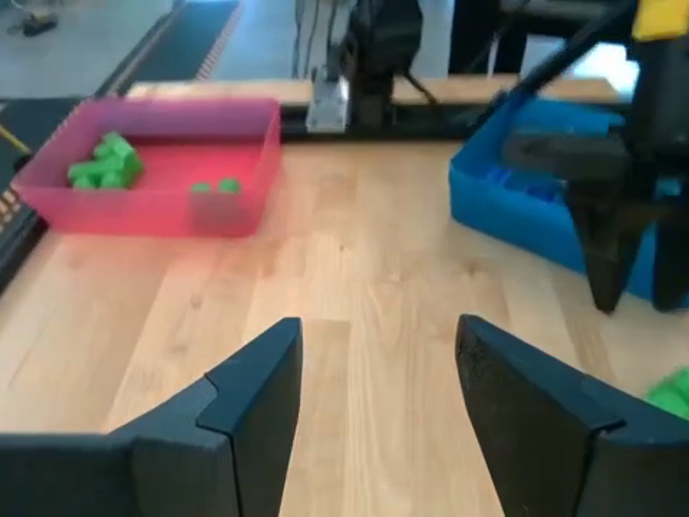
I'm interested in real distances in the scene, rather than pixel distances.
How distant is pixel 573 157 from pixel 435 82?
0.534 m

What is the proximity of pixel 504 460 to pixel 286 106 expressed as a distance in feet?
2.041

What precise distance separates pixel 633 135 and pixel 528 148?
6.2 cm

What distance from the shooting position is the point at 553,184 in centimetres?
49.2

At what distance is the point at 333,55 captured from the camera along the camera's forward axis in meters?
0.579

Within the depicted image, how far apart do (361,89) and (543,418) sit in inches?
21.84

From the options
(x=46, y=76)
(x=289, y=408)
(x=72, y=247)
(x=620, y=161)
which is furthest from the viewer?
(x=46, y=76)

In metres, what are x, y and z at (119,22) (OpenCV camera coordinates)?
(-1.600, -1.682, 3.268)

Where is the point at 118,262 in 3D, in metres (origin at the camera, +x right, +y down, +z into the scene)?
(-0.234, 0.004, 0.475)

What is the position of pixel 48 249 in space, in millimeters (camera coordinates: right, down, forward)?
(-319, -10, 491)

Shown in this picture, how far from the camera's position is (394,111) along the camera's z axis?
614 mm

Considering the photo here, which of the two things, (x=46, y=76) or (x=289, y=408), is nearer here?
(x=289, y=408)

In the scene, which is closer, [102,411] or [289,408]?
[289,408]

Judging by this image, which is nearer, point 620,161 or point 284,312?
point 620,161

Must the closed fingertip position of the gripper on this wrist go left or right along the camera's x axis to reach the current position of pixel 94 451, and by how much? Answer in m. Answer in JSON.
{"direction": "left", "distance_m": 0.027}

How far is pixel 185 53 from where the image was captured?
111.34 inches

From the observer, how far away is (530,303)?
0.419m

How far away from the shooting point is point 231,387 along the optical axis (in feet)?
0.232

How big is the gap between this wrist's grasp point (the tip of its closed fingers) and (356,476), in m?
0.250

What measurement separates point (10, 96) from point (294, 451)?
3.076 meters

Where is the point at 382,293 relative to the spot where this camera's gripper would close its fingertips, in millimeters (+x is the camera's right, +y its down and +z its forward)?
(27, 13, 325)

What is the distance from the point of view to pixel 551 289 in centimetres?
43.0

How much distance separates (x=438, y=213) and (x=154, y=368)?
0.322 metres

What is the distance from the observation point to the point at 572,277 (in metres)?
0.439

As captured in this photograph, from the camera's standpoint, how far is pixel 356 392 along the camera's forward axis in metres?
0.367

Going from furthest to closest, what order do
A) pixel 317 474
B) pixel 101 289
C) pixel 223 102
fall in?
pixel 223 102 > pixel 101 289 > pixel 317 474

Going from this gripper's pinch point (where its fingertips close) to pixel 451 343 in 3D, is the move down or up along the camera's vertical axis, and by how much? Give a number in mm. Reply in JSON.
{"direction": "down", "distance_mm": 52}
